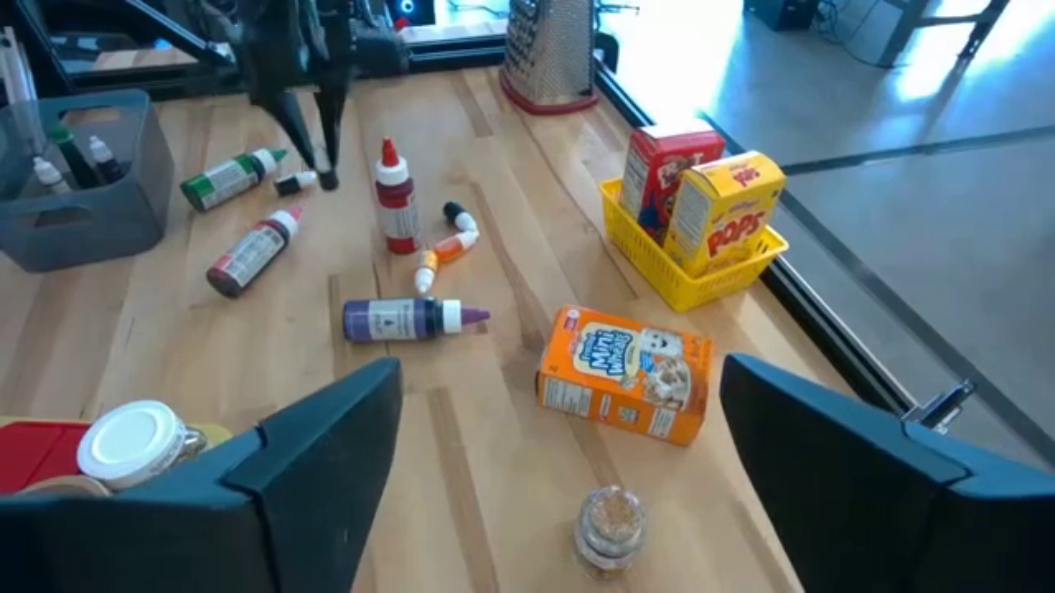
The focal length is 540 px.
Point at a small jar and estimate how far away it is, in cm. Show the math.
Pixel: (610, 524)
Endpoints: (574, 532), (645, 532)
Apparent span = 645 - 574 = 71 px
True span ~ 4.2 cm
Distance = focal length * true span / apparent span = 540 * 4.2 / 71 = 31.9 cm
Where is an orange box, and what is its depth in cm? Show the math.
Pixel: (623, 369)
Endpoints: (545, 355), (706, 394)
Apparent span = sqrt((706 - 545)**2 + (394 - 355)**2) = 166 px
True span ~ 11.9 cm
Distance = focal length * true span / apparent span = 540 * 11.9 / 166 = 38.7 cm
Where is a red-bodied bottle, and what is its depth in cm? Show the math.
Pixel: (401, 224)
Endpoints: (386, 137), (404, 253)
Apparent span = sqrt((404 - 386)**2 + (253 - 137)**2) = 117 px
True span ~ 11.3 cm
Distance = focal length * true span / apparent span = 540 * 11.3 / 117 = 52.2 cm
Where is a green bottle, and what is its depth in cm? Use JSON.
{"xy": [210, 188], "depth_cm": 55.9}
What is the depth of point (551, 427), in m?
0.405
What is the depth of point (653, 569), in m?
0.338
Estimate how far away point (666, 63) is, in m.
2.865
